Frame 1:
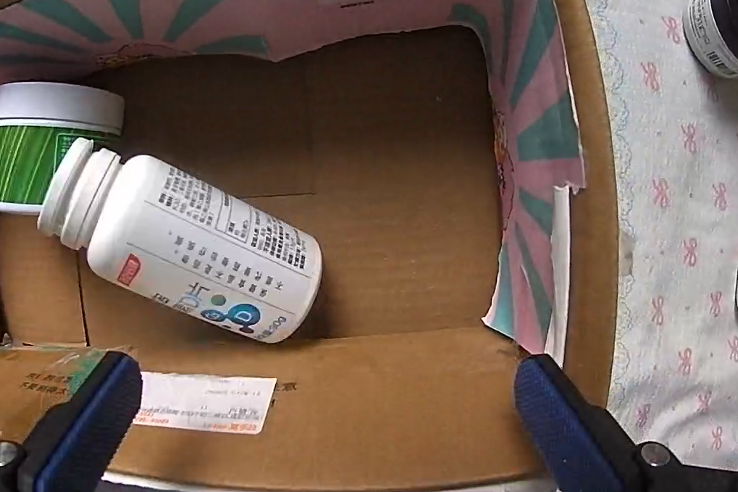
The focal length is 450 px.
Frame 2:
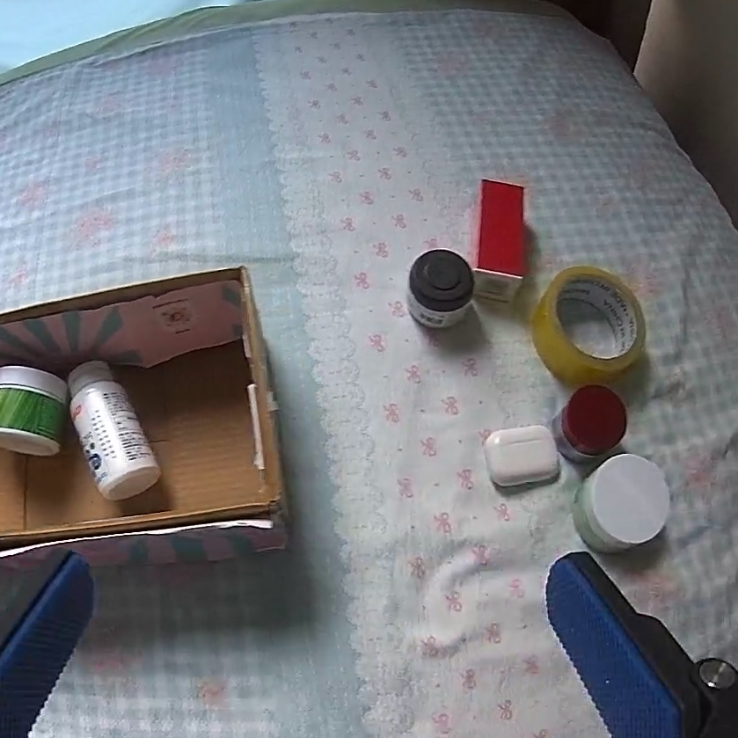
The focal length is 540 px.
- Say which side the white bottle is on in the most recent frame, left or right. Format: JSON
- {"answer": "left"}
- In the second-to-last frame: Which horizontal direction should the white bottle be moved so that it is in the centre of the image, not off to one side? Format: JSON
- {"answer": "right"}
